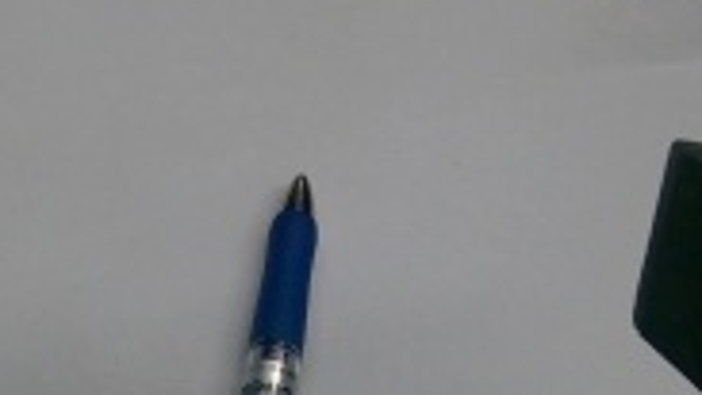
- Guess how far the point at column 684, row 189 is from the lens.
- 0.100 metres
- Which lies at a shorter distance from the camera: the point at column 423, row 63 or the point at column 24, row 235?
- the point at column 24, row 235
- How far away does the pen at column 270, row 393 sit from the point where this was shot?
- 0.171 metres
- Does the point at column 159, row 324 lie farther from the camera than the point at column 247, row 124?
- no
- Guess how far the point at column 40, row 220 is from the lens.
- 0.192 metres
